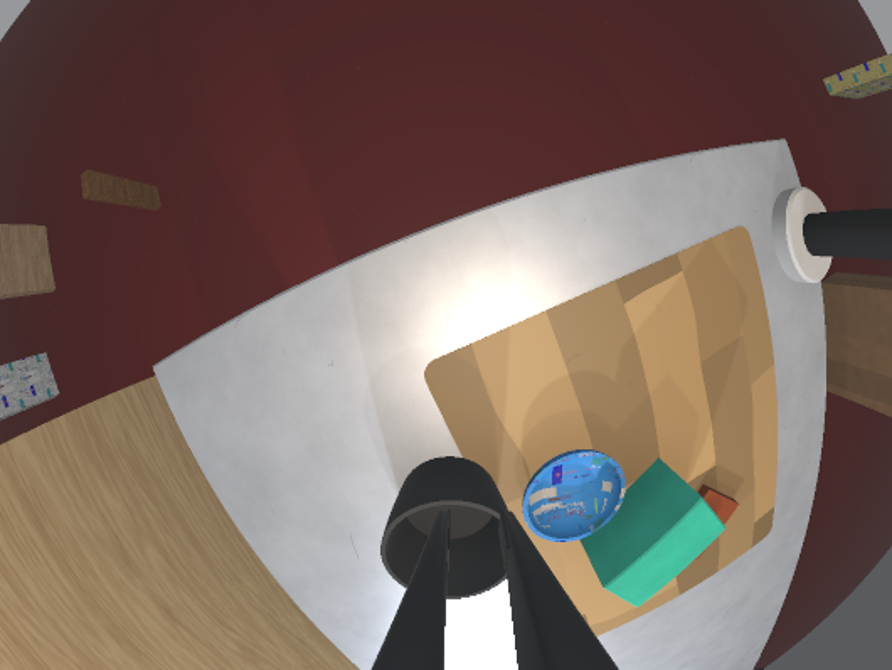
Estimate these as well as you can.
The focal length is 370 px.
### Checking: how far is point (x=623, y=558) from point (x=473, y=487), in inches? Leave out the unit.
5.1

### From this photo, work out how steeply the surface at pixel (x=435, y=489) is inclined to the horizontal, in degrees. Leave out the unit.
86

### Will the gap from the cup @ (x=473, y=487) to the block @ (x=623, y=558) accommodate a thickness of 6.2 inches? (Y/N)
N

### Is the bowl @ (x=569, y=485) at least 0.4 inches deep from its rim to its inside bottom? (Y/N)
Y

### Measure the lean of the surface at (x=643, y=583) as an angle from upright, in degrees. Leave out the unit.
90

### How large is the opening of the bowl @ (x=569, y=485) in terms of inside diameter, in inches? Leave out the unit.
2.9

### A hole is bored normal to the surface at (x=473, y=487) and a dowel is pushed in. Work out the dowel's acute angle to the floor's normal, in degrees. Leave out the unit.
85

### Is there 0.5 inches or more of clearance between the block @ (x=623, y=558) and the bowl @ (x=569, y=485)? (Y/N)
N

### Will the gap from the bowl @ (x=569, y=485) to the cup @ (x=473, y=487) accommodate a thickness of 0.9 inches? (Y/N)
N

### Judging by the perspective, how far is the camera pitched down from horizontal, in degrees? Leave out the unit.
82

